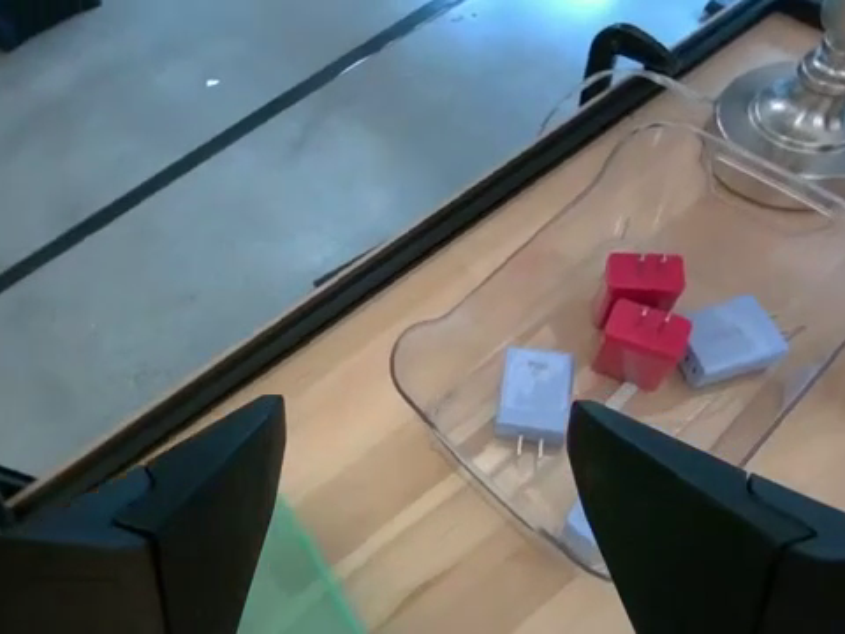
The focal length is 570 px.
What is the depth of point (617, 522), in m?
0.088
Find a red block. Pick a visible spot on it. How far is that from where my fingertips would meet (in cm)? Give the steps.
Where the fingertips would meet: pixel (424, 422), depth: about 11.0 cm
Red block: pixel (641, 353), depth: about 35.0 cm
Forward = object depth - fingertip depth = 35.0 - 11.0 = 24.0 cm
Right of the fingertips: about 15.7 cm
Down from the fingertips: about 0.0 cm
Distance = sqrt(forward^2 + right^2 + down^2) = sqrt(24.0^2 + 15.7^2 + 0.0^2) = 28.7 cm
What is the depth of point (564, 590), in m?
0.340
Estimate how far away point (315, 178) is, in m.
1.680
